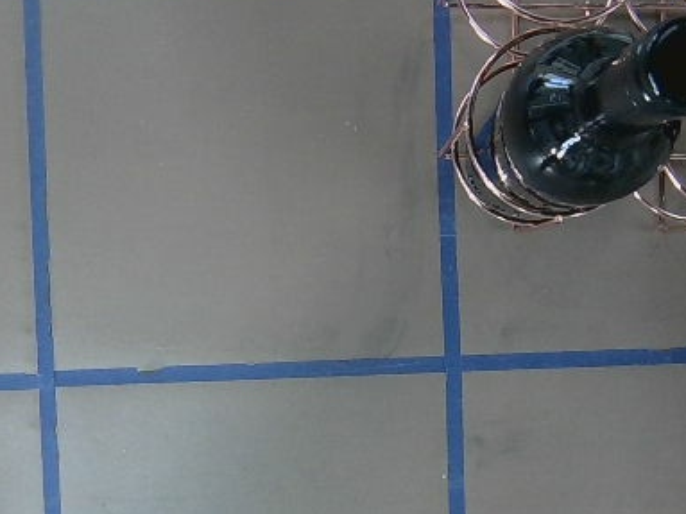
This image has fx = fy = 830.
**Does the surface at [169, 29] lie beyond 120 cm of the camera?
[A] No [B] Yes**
A

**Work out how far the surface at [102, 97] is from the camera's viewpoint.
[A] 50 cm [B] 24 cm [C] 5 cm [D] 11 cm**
A

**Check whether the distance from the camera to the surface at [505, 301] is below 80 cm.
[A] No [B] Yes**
B

